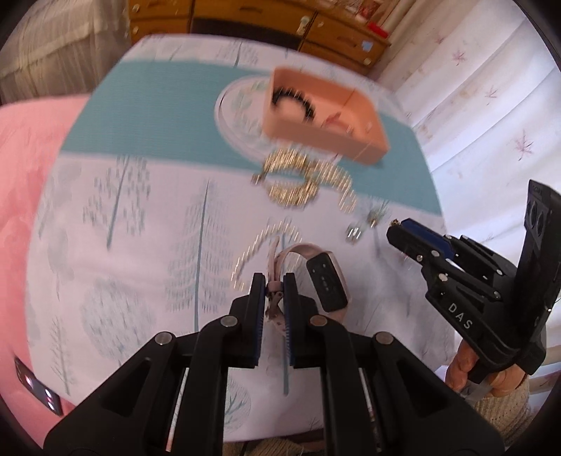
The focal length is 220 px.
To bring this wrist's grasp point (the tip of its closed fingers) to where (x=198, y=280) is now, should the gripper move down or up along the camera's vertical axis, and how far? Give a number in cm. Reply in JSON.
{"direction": "down", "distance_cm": 2.1}

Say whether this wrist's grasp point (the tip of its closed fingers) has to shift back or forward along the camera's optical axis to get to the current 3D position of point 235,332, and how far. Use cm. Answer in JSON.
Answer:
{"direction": "back", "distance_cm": 5.7}

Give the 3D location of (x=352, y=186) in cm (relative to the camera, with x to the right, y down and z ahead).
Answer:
(10.7, -4.7, 28.3)

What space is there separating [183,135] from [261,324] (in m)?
0.239

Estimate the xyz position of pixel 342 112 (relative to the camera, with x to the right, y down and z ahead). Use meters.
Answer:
(0.120, -0.192, 0.338)

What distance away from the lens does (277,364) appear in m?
0.181

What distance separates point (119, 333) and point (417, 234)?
288 millimetres

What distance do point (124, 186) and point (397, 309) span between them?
0.370 meters

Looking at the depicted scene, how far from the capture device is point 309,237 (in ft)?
0.778

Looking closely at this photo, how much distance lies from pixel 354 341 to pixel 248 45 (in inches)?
20.38

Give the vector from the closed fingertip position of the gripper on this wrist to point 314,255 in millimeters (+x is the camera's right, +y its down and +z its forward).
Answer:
(30, -9, 28)

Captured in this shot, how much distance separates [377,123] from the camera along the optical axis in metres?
0.292

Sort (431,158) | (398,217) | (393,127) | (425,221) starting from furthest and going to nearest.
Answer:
(431,158) > (393,127) > (425,221) > (398,217)

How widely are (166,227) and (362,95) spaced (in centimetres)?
36.1

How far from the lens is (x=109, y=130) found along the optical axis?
207 mm

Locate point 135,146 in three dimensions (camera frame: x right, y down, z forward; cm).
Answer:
(-17.1, -9.0, 21.2)

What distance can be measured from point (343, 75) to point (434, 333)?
1.832 ft

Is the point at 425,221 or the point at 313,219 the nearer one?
the point at 313,219

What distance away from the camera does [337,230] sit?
0.251 metres

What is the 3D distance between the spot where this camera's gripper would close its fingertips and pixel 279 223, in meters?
0.107

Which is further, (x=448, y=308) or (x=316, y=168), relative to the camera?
(x=316, y=168)

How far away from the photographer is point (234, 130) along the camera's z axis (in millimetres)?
259

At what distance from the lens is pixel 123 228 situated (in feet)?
0.596

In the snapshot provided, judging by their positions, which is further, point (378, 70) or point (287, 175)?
point (378, 70)

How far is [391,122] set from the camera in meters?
0.393

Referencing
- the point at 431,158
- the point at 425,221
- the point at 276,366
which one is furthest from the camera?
the point at 431,158

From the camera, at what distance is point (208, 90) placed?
273 mm
